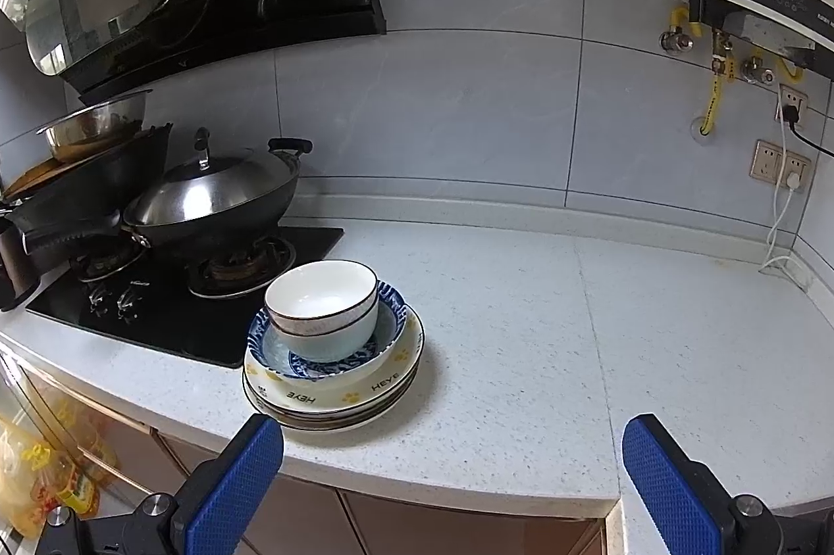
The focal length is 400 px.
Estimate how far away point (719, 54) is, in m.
0.501
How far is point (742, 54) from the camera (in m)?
0.511
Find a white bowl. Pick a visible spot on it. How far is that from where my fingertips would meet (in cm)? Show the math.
Where the fingertips would meet: at (451, 414), depth ≈ 12.9 cm
White bowl: at (345, 341), depth ≈ 38.5 cm
Ahead = object depth - fingertip depth = 38.5 - 12.9 = 25.6 cm
Right of the fingertips ≈ -10.2 cm
Down from the fingertips ≈ 0.1 cm
Distance = sqrt(ahead^2 + right^2 + down^2) = sqrt(25.6^2 + (-10.2)^2 + 0.1^2) = 27.6 cm
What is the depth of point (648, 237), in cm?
77.1
